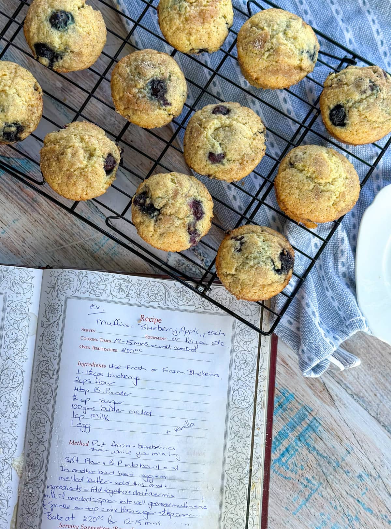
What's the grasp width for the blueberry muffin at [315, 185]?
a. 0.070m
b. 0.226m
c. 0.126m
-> a. 0.070m
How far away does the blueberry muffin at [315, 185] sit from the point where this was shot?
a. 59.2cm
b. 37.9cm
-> a. 59.2cm
